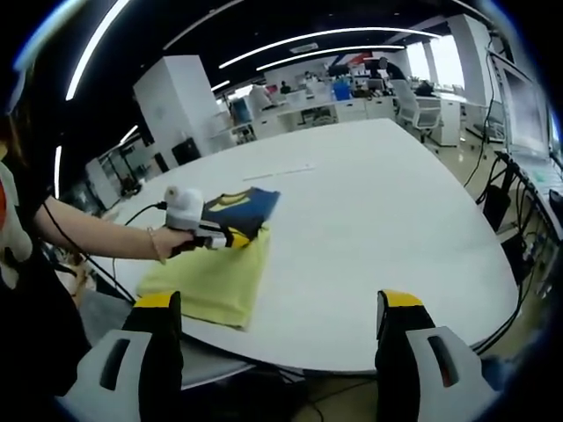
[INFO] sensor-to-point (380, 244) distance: 0.30 meters
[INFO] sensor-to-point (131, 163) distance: 4.75 meters
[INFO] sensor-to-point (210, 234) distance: 0.33 meters
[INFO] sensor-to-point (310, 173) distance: 0.60 meters
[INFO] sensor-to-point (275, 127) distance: 2.37 meters
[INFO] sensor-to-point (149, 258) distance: 0.27 meters
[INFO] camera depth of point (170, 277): 0.39 meters
